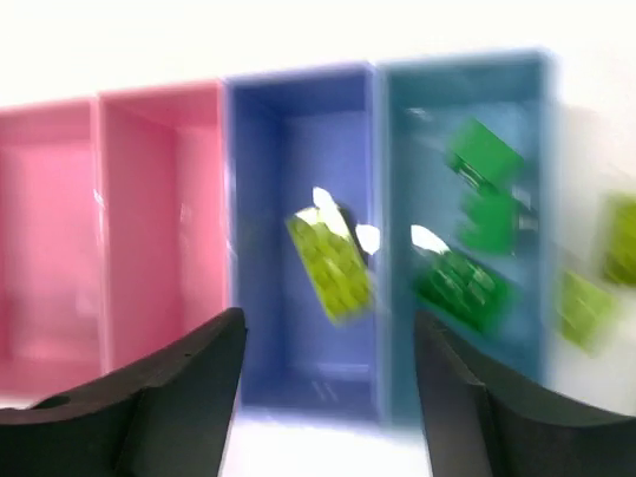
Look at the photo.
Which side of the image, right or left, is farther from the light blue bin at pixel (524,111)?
left

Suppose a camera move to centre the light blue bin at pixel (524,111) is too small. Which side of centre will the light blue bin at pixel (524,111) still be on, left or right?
right

